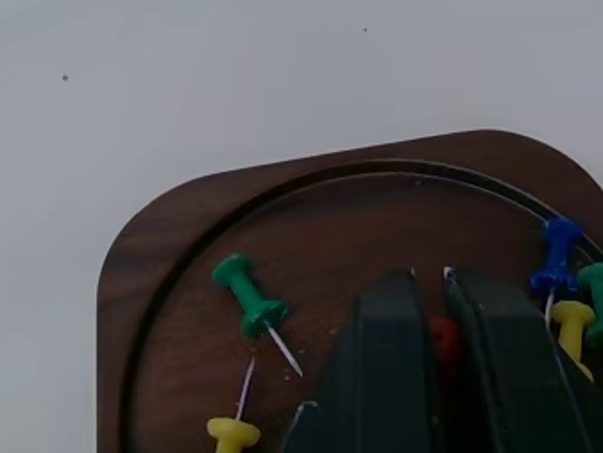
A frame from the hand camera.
For my depth test, please say which of pixel (58, 165) and pixel (238, 287) is the farther object. -> pixel (58, 165)
In terms of depth, which comes first from the camera: pixel (534, 163) or pixel (500, 2)? -> pixel (534, 163)
Straight-line distance, pixel (464, 183) to pixel (238, 287)? (Unit: millimeters) Roughly is fine. Digits only. -> 50
Can you tell if pixel (297, 208) is more than 250 mm away from the camera? -> no
